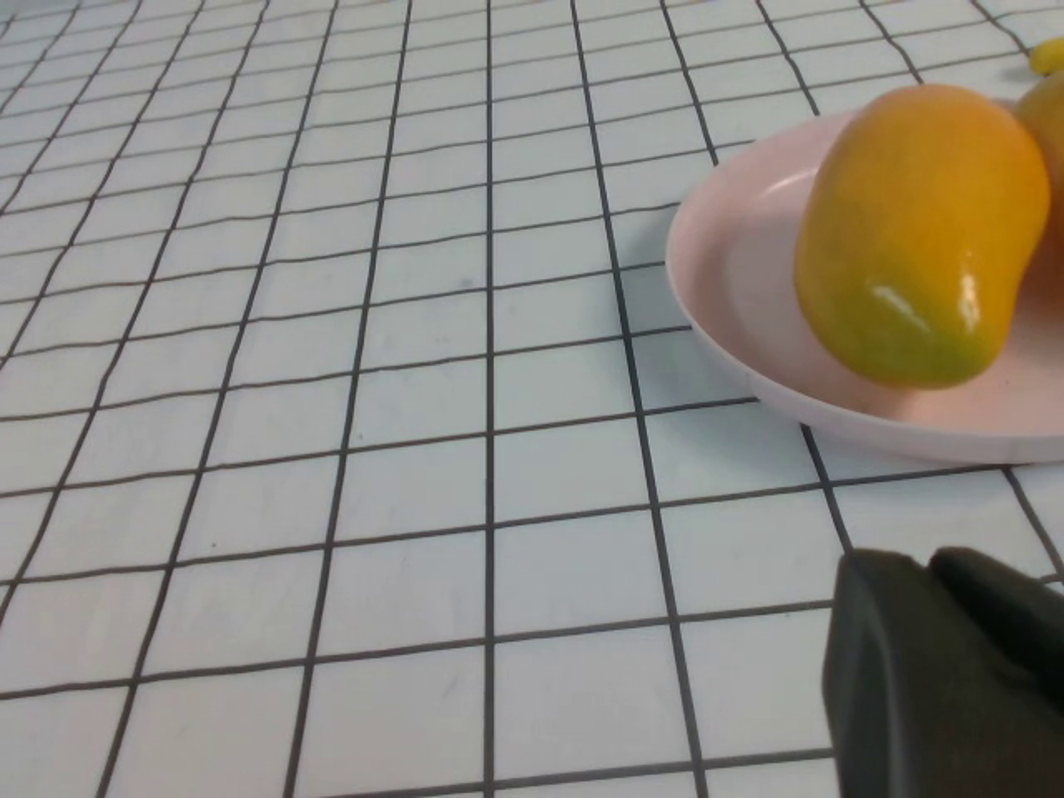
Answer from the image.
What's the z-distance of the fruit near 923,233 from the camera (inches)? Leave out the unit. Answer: 10.3
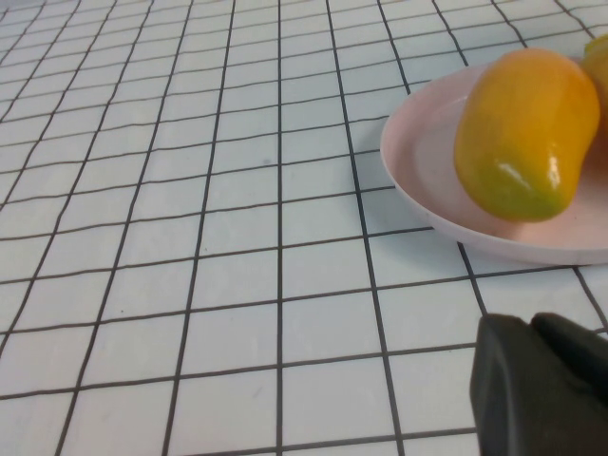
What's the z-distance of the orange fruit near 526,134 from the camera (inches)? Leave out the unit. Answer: 10.3
